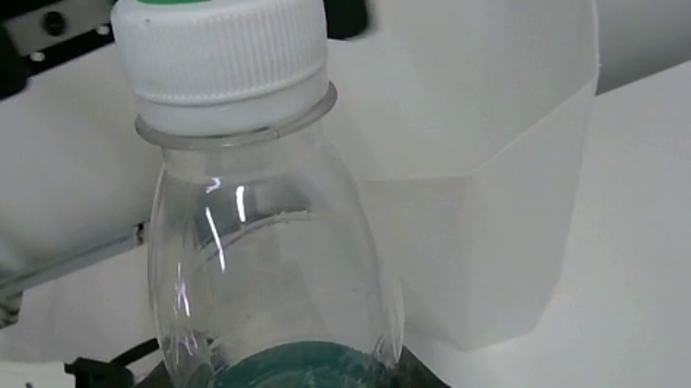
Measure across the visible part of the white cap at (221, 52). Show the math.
True span ≈ 2.9 cm
Opposite edges: (124, 68), (325, 36)
Apparent span = √((325 - 124)² + (68 - 36)²) = 204 px
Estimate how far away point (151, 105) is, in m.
0.080
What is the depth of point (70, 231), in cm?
80.7
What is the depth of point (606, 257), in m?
0.543
